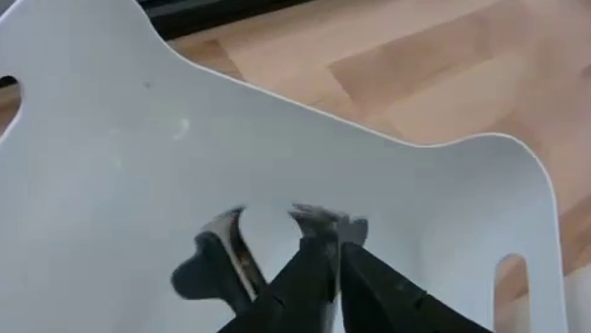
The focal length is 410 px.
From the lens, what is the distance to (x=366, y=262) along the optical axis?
0.09 metres

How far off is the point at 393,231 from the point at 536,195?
2.66 inches

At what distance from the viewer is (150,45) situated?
0.545 feet

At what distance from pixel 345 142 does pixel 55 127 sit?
0.401ft

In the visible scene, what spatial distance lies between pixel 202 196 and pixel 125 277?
1.95 inches

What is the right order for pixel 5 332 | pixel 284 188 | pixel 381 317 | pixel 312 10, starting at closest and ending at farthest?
pixel 381 317, pixel 5 332, pixel 284 188, pixel 312 10

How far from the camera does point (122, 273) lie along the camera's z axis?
174mm

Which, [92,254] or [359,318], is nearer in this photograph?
[359,318]

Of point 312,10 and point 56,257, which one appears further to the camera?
point 312,10

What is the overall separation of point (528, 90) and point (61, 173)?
320mm

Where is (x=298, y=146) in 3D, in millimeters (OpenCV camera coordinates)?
(1, -9, 194)

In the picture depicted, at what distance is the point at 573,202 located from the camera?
27.0 centimetres

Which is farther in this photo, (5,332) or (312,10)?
(312,10)

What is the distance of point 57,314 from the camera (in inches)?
6.27

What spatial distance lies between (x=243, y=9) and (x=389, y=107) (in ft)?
0.37

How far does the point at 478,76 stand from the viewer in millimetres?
311

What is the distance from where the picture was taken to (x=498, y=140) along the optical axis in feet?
0.56

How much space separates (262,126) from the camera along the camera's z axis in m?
0.19

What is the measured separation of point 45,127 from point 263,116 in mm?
89

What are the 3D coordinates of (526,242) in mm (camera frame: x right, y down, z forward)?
(92, 30, 161)

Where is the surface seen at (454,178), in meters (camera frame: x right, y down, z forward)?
(0.072, 0.006, 0.186)

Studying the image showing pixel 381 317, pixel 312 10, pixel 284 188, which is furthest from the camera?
pixel 312 10

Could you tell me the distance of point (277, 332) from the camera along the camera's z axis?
2.37 inches
